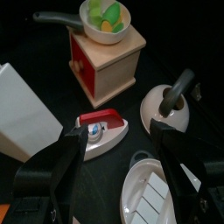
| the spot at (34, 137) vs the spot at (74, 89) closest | The spot at (34, 137) |
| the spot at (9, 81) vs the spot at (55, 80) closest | The spot at (9, 81) |
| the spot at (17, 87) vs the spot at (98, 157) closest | The spot at (17, 87) |
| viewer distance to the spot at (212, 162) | 7.3cm |
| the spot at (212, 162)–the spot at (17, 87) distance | 27.2cm |
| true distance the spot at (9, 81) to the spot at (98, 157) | 19.6cm |
